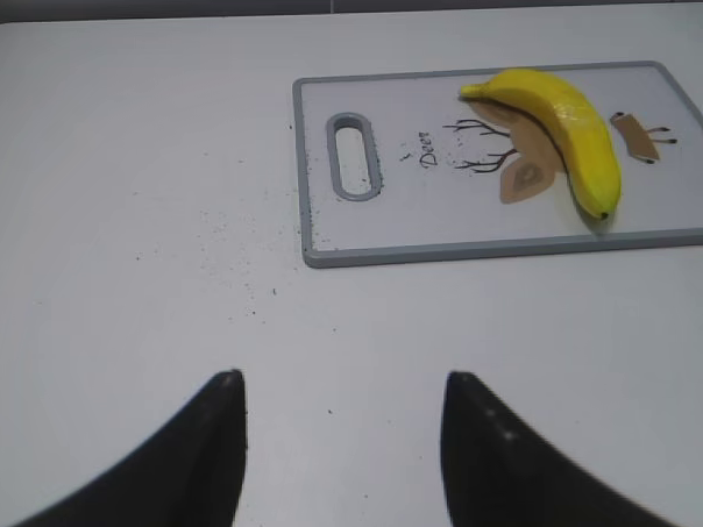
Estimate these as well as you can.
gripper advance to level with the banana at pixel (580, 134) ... 13.9in.
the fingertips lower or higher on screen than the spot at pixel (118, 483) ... Higher.
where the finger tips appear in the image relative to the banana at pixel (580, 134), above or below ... Below.
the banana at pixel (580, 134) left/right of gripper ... Right.
